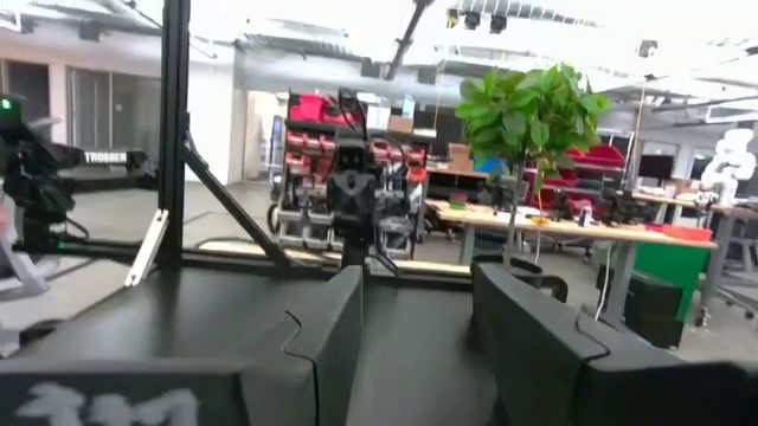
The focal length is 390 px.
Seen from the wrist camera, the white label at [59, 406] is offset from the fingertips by 1.6 inches to the left.
